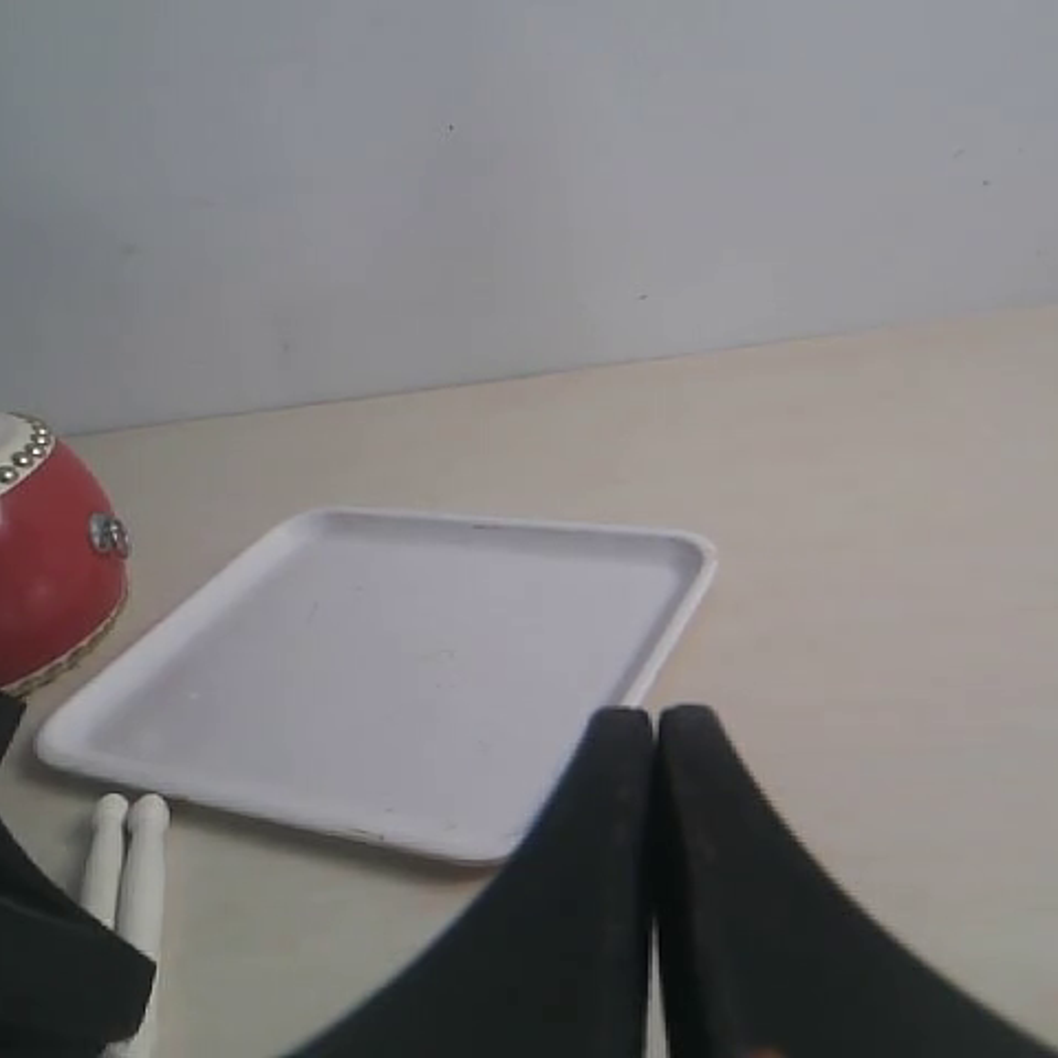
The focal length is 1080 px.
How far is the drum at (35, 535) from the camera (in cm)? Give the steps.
Physical size ~ 13.4 cm
Edges: (35, 419), (35, 688)
Apparent size = 688 - 419 = 269 px
Depth = focal length * physical size / apparent size = 1080 * 13.4 / 269 = 53.8 cm
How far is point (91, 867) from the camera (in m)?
0.406
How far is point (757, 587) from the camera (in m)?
0.480
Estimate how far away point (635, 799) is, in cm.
9.4
